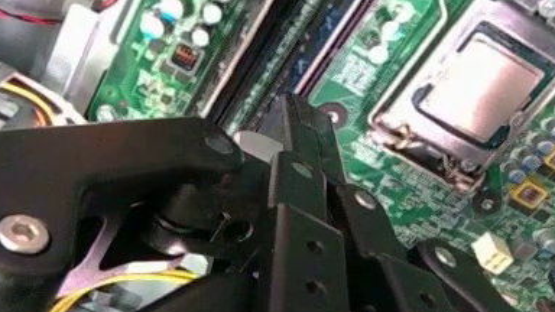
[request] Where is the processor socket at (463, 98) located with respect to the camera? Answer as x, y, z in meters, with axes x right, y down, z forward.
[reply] 0.074, -0.024, 0.202
